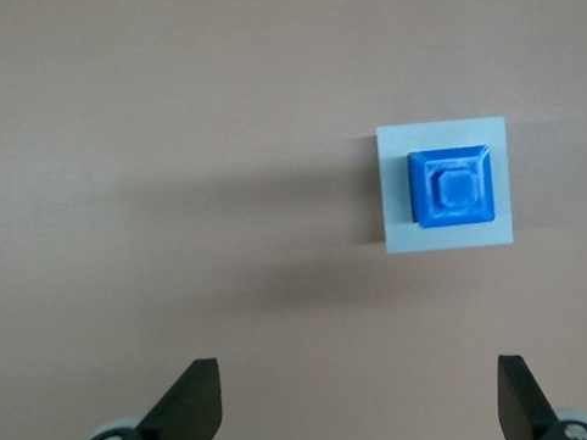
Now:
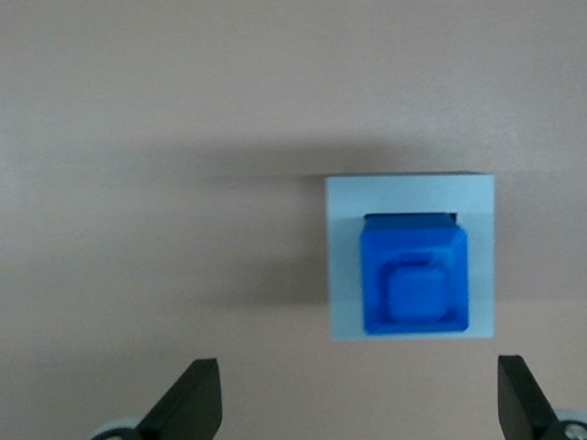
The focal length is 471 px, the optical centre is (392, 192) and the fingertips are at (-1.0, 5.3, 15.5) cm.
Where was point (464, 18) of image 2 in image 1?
[470, 3]
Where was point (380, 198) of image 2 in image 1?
[418, 139]
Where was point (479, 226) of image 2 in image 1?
[496, 155]
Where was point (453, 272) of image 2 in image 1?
[481, 175]
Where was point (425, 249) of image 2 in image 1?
[458, 160]
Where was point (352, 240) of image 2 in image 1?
[399, 174]
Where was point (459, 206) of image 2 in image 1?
[479, 141]
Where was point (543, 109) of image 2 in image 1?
[540, 70]
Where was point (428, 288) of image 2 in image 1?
[464, 186]
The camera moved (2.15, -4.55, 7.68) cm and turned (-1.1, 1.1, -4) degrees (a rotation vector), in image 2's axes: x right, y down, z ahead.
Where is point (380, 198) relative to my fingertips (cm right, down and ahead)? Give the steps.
Same point in image 1: (418, 139)
Lens distortion: small
Corrected for the turn = (418, 139) rotated by (1.1, -1.1, 4) degrees = (413, 132)
Disparity in y = 132 − 198 = -66 px
Pixels from centre = 132 − 192 = -60 px
Depth = (focal length × move down − pixels from centre × move ahead) ÷ disparity = (471 × (-4.55) − (-60) × 7.68) ÷ (-66) = (-2143.05 − (-460.8)) ÷ (-66) = -1682.25 ÷ (-66) = 25.5 cm
Right of the camera = (x − centre x) × depth ÷ focal length = (380 − 392) × 25.5 ÷ 471 = -0.6 cm
Down from the camera = (y − centre y) × depth ÷ focal length = (198 − 192) × 25.5 ÷ 471 = 0.3 cm
From the fingertips = (right, down, depth) − fingertips = (-0.6, 0.3, 25.5) − (-1.0, 5.3, 15.5) = (0.4, -5.0, 10.0) cm
If I closed now, would that point be between the fingertips? no
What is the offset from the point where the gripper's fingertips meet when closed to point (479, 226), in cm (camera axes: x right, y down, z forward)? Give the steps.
Same point in image 1: (496, 155)
Lens distortion: small
Corrected for the turn = (496, 155) rotated by (1.1, -1.1, 4) degrees = (489, 153)
Disparity in y = 153 − 226 = -73 px
Pixels from centre = 153 − 192 = -39 px
Depth = (focal length × move down − pixels from centre × move ahead) ÷ disparity = (471 × (-4.55) − (-39) × 7.68) ÷ (-73) = (-2143.05 − (-299.52)) ÷ (-73) = -1843.53 ÷ (-73) = 25.3 cm
Right of the camera = (x − centre x) × depth ÷ focal length = (479 − 392) × 25.3 ÷ 471 = 4.7 cm
Down from the camera = (y − centre y) × depth ÷ focal length = (226 − 192) × 25.3 ÷ 471 = 1.8 cm
From the fingertips = (right, down, depth) − fingertips = (4.7, 1.8, 25.3) − (-1.0, 5.3, 15.5) = (5.7, -3.5, 9.8) cm
If I closed now, would that point be between the fingertips? no
